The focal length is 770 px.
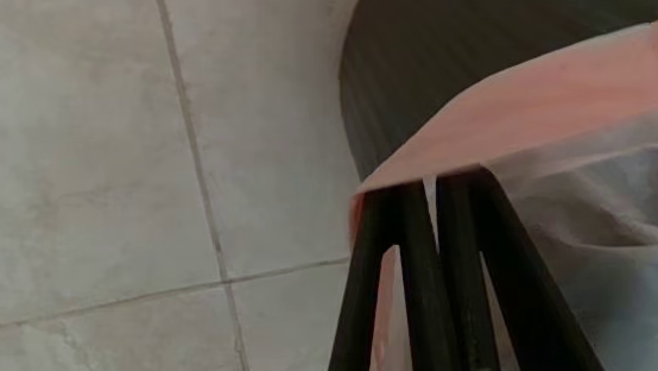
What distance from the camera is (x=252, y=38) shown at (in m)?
0.359

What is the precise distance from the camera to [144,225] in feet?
1.289

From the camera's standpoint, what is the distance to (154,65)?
358 millimetres

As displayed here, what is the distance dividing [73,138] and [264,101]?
3.57 inches

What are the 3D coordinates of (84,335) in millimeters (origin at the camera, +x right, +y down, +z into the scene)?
(-130, 81, 417)

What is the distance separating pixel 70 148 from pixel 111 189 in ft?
0.091

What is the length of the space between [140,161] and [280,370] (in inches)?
5.98

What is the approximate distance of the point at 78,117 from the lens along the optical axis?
36.3 centimetres

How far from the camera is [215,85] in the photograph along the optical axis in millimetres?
366

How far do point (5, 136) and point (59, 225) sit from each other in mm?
51

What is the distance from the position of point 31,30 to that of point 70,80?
0.087 ft

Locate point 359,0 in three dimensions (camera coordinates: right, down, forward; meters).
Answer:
(0.014, -0.084, 0.355)

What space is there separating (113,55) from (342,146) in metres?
0.117

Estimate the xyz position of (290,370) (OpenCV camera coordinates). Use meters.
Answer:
(-0.022, 0.108, 0.449)

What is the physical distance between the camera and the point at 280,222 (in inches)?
15.96

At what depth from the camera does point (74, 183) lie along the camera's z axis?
1.238 feet

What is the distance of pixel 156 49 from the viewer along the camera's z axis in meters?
0.355

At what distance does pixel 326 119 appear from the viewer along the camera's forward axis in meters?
0.383
